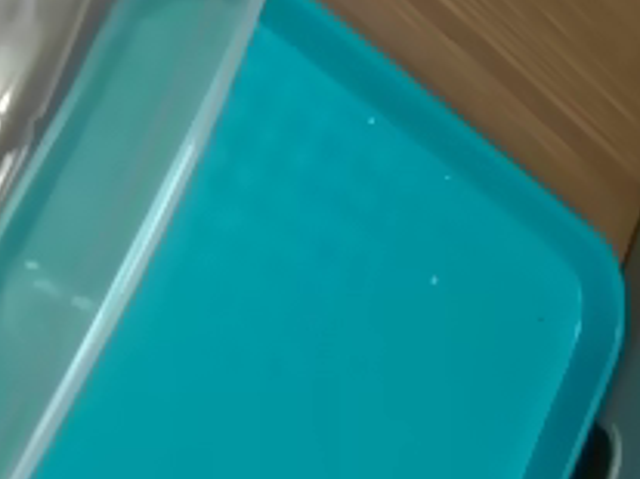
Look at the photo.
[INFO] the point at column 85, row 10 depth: 13 in.
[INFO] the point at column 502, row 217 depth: 18 in.
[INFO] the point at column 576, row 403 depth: 19 in.
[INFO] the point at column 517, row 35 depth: 18 in.
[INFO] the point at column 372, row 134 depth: 16 in.
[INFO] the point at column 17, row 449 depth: 9 in.
